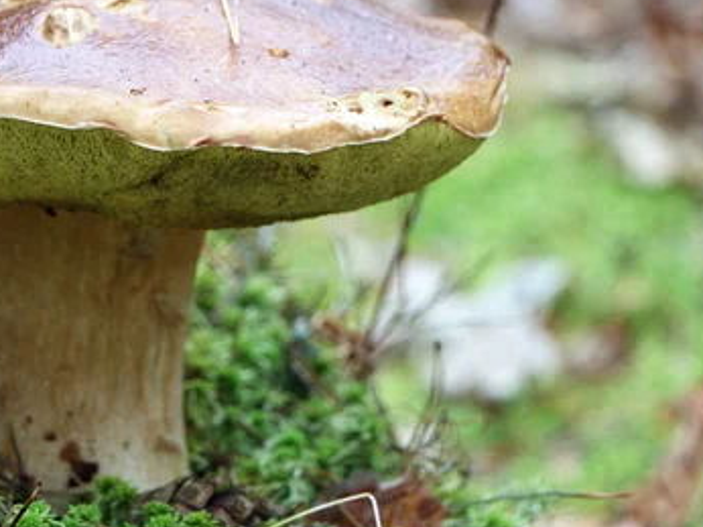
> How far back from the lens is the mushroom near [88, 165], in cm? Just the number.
28.6
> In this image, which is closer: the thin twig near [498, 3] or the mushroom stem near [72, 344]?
mushroom stem
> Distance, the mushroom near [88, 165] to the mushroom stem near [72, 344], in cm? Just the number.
6.4
